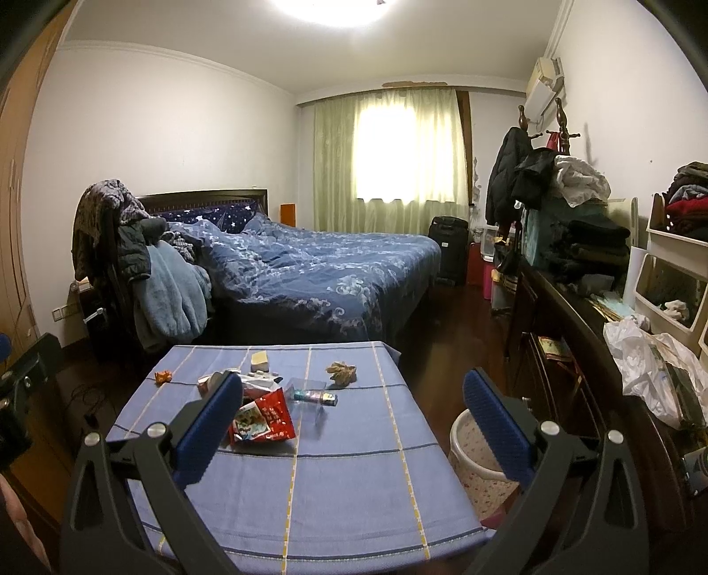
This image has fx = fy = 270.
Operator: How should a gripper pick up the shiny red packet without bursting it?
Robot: Pinch an edge gently
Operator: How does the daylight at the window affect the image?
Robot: The middle of the curtained window is overexposed and looks nearly white.
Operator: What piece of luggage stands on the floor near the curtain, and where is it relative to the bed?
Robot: A black suitcase stands next to the bed, on its right side.
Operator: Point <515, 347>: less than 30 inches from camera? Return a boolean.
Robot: False
